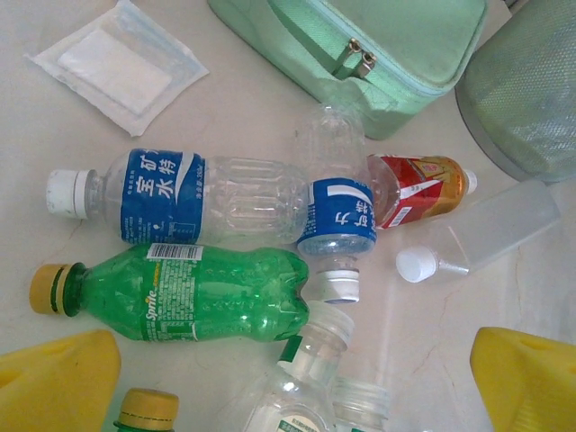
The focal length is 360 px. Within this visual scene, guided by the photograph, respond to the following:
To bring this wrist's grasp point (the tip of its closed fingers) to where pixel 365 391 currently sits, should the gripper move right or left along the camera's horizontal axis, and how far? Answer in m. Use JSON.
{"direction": "right", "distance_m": 0.050}

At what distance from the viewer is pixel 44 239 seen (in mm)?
232

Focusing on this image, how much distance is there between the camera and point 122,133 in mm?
278

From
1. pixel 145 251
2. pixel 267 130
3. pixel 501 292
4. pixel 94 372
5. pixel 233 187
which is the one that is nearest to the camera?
pixel 94 372

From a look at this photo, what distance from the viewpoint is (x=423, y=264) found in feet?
0.97

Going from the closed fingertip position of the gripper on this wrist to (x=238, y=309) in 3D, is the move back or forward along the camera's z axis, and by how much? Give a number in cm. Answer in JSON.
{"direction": "forward", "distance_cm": 11.1}

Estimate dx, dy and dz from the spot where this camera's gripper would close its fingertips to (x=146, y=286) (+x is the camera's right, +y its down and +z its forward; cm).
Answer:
(-8.0, 0.5, 10.2)

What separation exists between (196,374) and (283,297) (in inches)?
3.48

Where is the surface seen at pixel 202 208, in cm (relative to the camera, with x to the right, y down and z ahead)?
(-5.4, -0.4, 22.0)

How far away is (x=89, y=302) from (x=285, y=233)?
0.413 ft

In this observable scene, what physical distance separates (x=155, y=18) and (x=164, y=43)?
0.03 meters

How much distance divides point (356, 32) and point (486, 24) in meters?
0.41

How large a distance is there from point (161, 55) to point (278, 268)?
0.23 metres

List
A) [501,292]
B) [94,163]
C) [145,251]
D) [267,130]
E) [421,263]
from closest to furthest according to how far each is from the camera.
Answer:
[145,251] → [94,163] → [421,263] → [267,130] → [501,292]

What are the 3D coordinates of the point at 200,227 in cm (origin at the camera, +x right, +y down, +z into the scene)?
(-5.6, 0.7, 22.4)

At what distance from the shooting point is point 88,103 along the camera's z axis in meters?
0.28

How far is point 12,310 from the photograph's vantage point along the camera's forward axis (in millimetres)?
213

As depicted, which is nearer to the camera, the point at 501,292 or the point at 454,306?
the point at 454,306

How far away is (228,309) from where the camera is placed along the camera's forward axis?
0.20m

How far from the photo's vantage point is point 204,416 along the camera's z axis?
9.14 inches

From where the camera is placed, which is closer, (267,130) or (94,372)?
(94,372)

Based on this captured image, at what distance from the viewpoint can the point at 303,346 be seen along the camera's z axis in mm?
233

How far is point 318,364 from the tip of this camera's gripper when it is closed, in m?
0.15

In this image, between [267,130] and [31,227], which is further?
[267,130]

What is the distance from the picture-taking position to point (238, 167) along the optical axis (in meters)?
0.24

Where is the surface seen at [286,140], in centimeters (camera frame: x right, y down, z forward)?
(-0.2, -7.1, 33.6)

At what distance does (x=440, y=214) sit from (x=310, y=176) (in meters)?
0.14
